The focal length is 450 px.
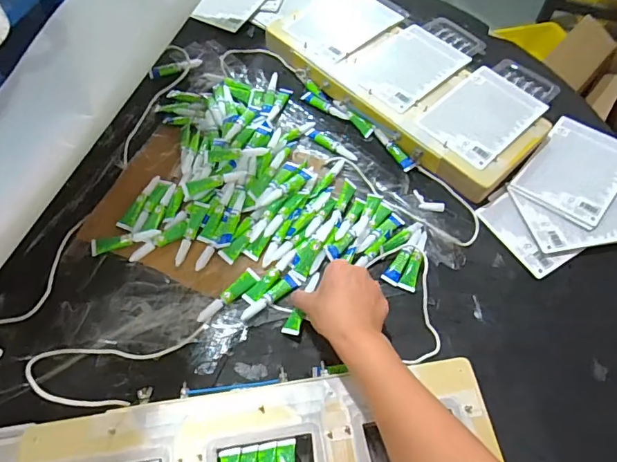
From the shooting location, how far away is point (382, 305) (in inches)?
17.80

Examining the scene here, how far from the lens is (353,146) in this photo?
0.646m

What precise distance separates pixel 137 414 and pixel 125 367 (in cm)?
7.2

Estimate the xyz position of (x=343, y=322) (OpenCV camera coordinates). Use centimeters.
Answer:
(3.1, 8.3, 41.0)

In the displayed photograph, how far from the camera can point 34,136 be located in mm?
421

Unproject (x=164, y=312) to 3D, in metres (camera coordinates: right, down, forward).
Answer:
(-0.160, 0.091, 0.508)

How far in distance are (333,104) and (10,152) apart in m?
0.420

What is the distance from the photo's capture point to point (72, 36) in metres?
0.447

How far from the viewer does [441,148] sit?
23.81 inches

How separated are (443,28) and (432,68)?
0.565 ft

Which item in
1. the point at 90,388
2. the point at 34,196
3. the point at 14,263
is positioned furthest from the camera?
the point at 14,263

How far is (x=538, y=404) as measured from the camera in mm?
469

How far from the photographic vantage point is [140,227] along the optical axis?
55.1cm

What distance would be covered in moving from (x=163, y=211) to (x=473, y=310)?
0.390m

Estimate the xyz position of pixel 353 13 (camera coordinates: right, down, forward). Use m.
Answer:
(0.075, -0.361, 0.754)

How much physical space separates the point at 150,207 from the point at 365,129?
31.8 cm

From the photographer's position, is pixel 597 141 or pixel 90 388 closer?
pixel 90 388

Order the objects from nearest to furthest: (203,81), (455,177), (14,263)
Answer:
(14,263) → (455,177) → (203,81)

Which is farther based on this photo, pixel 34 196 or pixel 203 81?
pixel 203 81

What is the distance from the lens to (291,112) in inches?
26.49

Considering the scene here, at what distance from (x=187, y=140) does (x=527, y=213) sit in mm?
461

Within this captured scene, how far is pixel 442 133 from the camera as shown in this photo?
0.617 meters

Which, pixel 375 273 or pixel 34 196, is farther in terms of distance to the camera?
pixel 375 273
